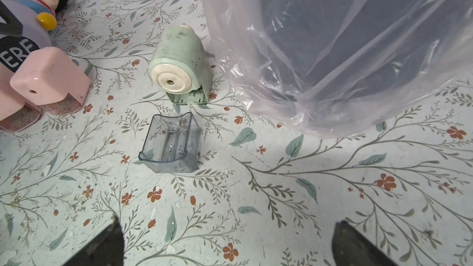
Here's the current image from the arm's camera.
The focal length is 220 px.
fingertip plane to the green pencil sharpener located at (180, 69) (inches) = 7.0
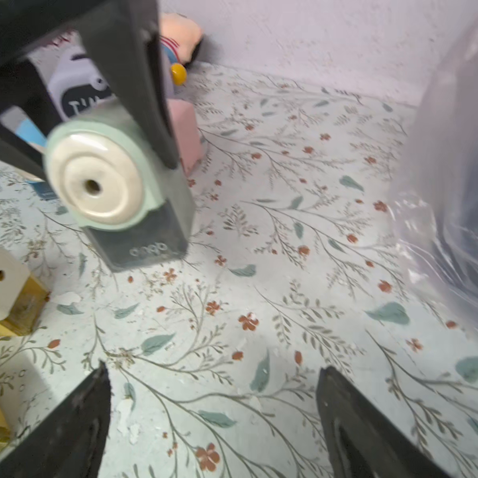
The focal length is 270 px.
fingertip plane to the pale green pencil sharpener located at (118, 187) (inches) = 2.5
